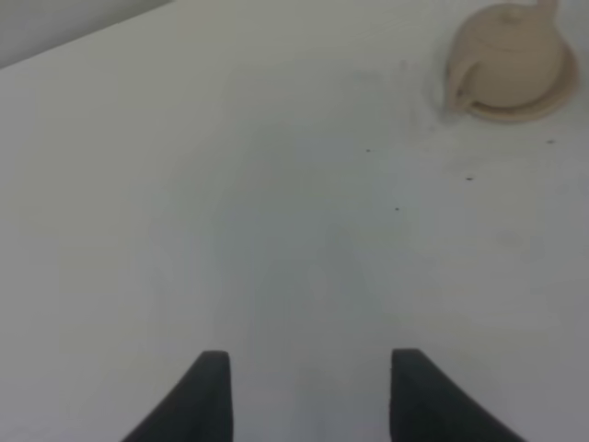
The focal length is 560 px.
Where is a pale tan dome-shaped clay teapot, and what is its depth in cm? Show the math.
Location: (508, 59)
Edges: (449, 59), (570, 51)
Size in the image = √((570 - 449)² + (59 - 51)²) = 121 px
Real size ≈ 9.7 cm
Depth = focal length · real size / size in the image = 560 · 9.7 / 121 = 44.9 cm
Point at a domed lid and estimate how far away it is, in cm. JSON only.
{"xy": [513, 28], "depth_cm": 44.1}
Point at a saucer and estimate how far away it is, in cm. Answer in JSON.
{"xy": [567, 83], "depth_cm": 46.0}
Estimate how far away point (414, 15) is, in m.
0.554
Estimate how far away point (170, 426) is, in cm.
8.7
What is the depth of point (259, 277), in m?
0.481
